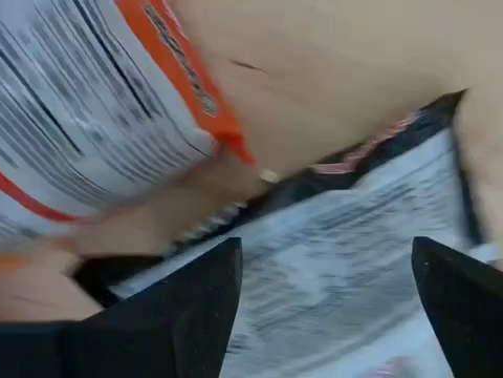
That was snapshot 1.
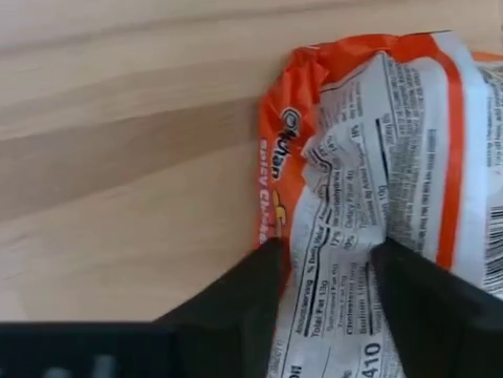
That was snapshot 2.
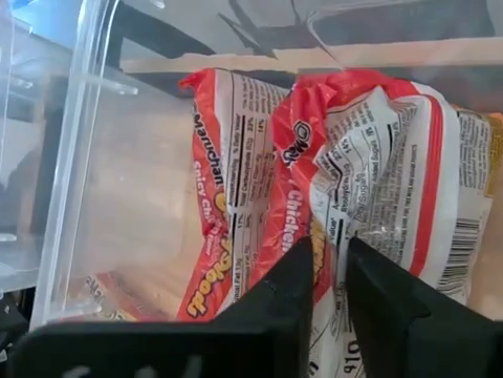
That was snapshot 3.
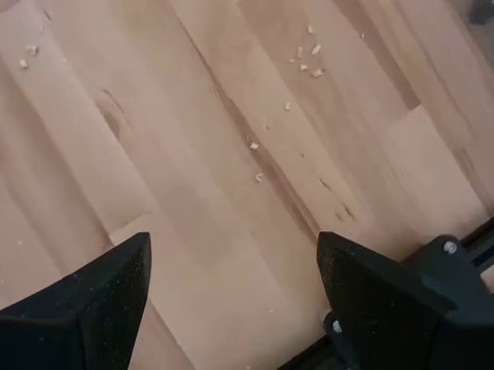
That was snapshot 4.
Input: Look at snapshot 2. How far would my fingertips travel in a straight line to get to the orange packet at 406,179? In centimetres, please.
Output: 3.3 cm
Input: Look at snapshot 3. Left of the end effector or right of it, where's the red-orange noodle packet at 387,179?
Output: right
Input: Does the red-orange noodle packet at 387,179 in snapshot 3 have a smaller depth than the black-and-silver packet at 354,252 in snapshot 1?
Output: yes
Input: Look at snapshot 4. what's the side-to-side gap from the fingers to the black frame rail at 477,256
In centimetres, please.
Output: 20.4 cm right
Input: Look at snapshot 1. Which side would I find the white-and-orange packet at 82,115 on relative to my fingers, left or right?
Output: left
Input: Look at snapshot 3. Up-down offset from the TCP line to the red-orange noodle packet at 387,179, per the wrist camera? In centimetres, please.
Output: 2.1 cm up
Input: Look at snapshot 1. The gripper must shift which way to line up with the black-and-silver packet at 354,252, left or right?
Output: right
